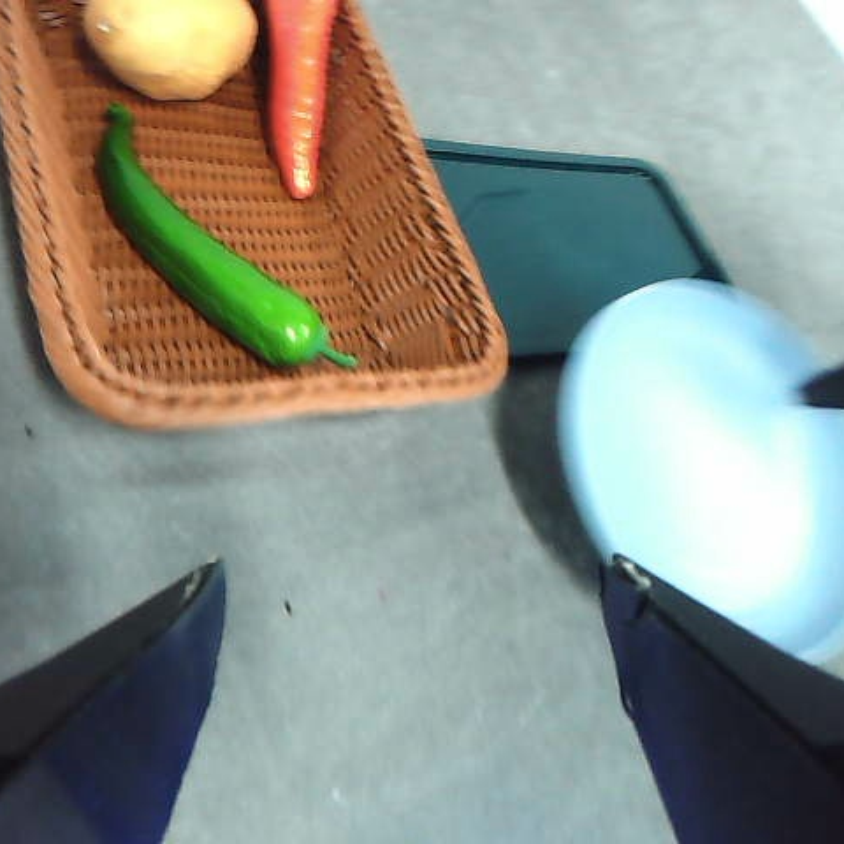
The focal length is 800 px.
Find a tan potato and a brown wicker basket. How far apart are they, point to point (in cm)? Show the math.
Tan potato: pixel (169, 43), depth ≈ 37.0 cm
Brown wicker basket: pixel (422, 291), depth ≈ 38.8 cm
Offset across the image ≈ 16.1 cm
Depth offset = 38.8 - 37.0 = 1.8 cm
Straight-line distance = sqrt(offset across the image^2 + depth offset^2) = sqrt(16.1^2 + 1.8^2) = 16.2 cm
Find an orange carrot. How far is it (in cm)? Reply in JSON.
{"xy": [299, 87], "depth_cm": 41.3}
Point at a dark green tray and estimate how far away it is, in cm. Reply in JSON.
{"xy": [563, 240], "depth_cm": 52.7}
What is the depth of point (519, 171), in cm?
54.1
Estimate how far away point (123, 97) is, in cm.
40.3
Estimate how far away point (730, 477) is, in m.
0.440
